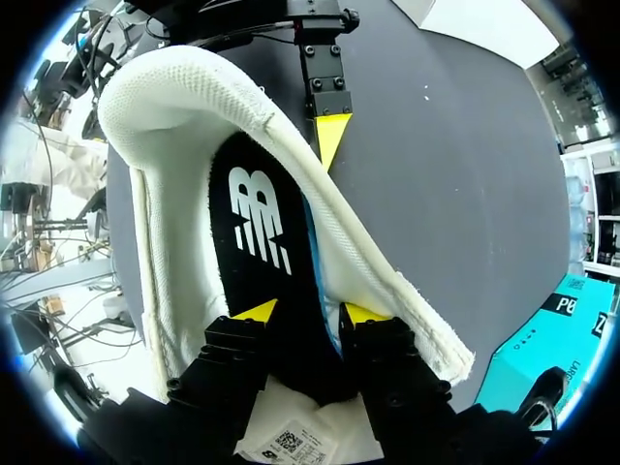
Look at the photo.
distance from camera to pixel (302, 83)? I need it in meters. 0.136 m.
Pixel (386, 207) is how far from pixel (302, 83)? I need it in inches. 4.7 in.
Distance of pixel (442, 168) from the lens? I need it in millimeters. 136 mm.
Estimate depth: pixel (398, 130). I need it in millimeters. 136 mm.
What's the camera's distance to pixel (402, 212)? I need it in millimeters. 138 mm.
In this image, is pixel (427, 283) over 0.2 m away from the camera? No.
